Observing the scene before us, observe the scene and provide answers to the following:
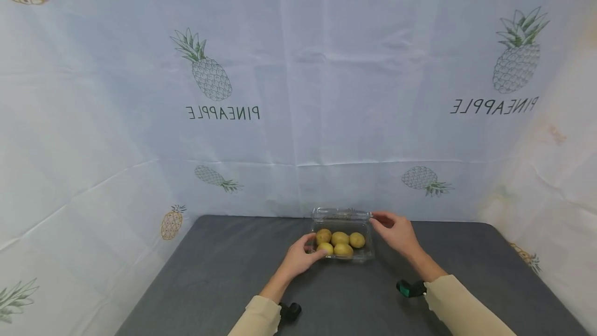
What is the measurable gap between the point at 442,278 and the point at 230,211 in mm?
642

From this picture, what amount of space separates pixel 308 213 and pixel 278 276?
0.262 meters

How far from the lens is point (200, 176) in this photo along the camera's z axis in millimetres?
674

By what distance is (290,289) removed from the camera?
1.745 feet

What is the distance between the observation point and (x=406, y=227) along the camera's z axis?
1.633 ft

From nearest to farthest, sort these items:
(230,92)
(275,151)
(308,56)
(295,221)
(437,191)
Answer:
(308,56) → (230,92) → (275,151) → (437,191) → (295,221)

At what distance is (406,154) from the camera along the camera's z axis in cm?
56.9

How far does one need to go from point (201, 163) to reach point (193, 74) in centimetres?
27.4

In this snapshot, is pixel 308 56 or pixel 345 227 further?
pixel 345 227

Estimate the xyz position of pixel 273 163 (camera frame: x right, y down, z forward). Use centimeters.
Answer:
(-7.1, -1.4, 59.3)

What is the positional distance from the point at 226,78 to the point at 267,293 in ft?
1.721

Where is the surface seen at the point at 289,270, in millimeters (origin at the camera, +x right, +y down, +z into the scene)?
(-22, 263, 495)

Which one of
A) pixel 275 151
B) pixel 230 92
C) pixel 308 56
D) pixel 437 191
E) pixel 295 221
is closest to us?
pixel 308 56

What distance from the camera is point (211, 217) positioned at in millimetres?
786

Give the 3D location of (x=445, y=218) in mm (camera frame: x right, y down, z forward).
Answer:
(468, 181, 687)

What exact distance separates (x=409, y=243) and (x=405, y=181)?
0.215 m

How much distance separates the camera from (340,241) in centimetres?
63.1

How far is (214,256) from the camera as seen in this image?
641 millimetres

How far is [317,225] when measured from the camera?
0.656m

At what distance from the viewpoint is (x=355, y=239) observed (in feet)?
2.070

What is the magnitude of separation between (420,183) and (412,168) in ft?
0.222

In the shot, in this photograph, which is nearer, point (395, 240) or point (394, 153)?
point (395, 240)

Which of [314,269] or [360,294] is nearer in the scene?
[360,294]
